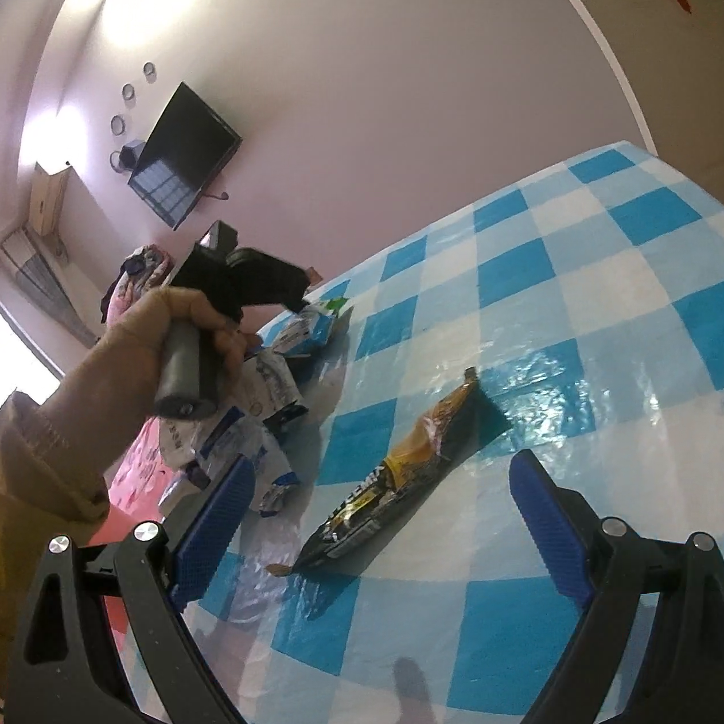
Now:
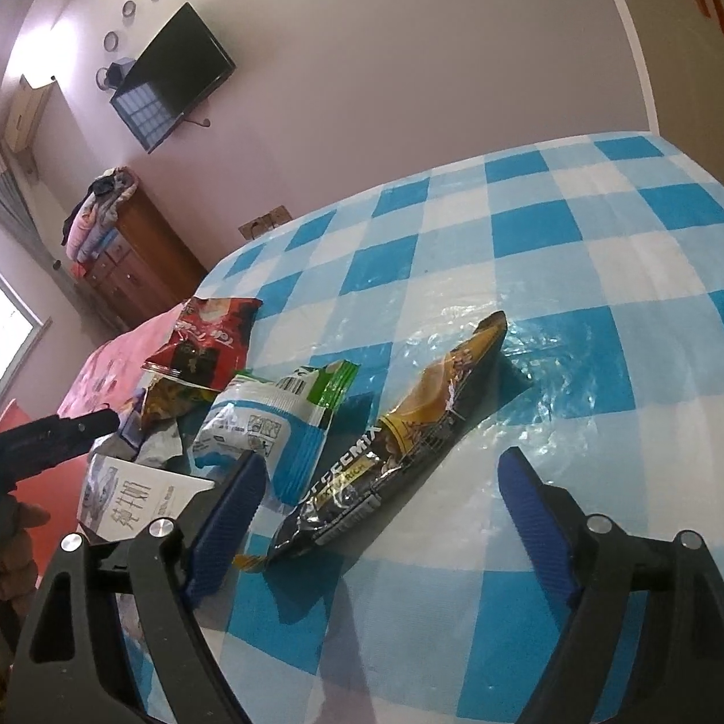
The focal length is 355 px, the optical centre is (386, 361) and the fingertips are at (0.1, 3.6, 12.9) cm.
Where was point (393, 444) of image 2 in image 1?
[391, 480]
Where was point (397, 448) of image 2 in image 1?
[393, 484]
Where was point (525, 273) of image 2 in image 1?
[506, 318]
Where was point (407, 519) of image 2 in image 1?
[402, 540]
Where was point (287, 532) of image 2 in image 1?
[309, 547]
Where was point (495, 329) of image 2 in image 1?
[468, 379]
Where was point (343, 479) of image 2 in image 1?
[352, 507]
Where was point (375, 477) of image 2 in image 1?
[375, 506]
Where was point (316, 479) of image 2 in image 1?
[334, 509]
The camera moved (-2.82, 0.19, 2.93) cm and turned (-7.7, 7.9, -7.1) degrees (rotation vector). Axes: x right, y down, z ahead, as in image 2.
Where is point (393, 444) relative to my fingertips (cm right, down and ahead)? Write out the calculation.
Match in image 1: (391, 480)
Lens distortion: small
Without the rotation = (391, 480) rotated by (7.7, -7.9, 7.1) degrees = (331, 427)
Shift in x = 331 - 393 = -62 px
Pixels from centre = 331 - 386 = -55 px
Depth = (focal length * move right - pixels from centre * move ahead) / shift = (355 * (-2.82) - (-55) * 2.93) / (-62) = (-1001.1 - (-161.15)) / (-62) = -839.95 / (-62) = 13.5 cm
Right of the camera = (x - centre x) * depth / focal length = (393 - 386) * 13.5 / 355 = 0.3 cm
Down from the camera = (y - centre y) * depth / focal length = (444 - 361) * 13.5 / 355 = 3.2 cm
Offset = (right, down, depth) - fingertips = (0.3, 3.2, 13.5) - (0.1, 3.6, 12.9) = (0.2, -0.4, 0.6) cm
Between the fingers? maybe
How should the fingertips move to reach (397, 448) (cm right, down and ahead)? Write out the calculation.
Match in image 1: (393, 484)
Lens distortion: small
Without the rotation = (393, 484) rotated by (7.7, -7.9, 7.1) degrees = (333, 431)
Shift in x = 333 - 397 = -64 px
Pixels from centre = 333 - 386 = -53 px
Depth = (focal length * move right - pixels from centre * move ahead) / shift = (355 * (-2.82) - (-53) * 2.93) / (-64) = (-1001.1 - (-155.29)) / (-64) = -845.81 / (-64) = 13.2 cm
Right of the camera = (x - centre x) * depth / focal length = (397 - 386) * 13.2 / 355 = 0.4 cm
Down from the camera = (y - centre y) * depth / focal length = (448 - 361) * 13.2 / 355 = 3.2 cm
Offset = (right, down, depth) - fingertips = (0.4, 3.2, 13.2) - (0.1, 3.6, 12.9) = (0.3, -0.4, 0.3) cm
Between the fingers? yes
